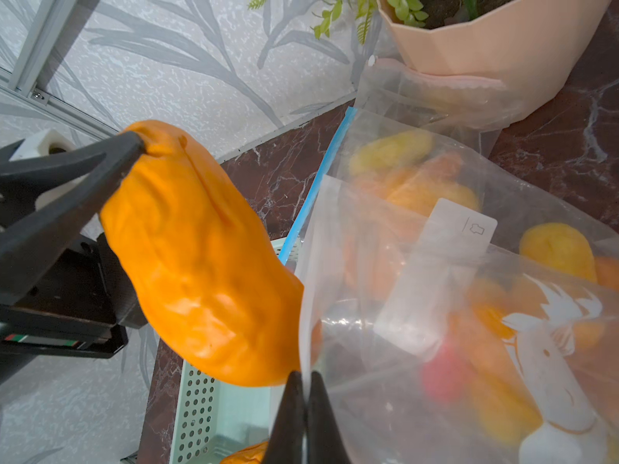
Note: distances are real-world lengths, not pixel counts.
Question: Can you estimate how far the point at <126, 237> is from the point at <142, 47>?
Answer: around 53.6 cm

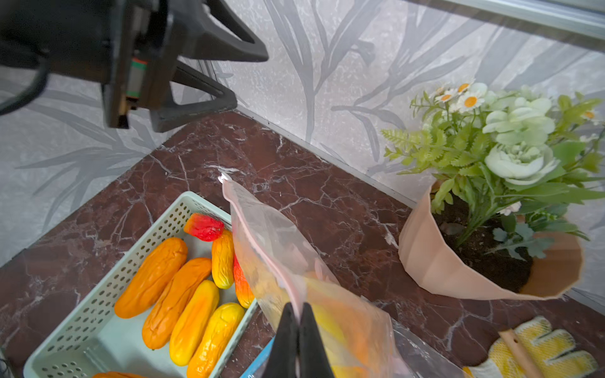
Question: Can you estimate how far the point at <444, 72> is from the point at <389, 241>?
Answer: around 32.3 cm

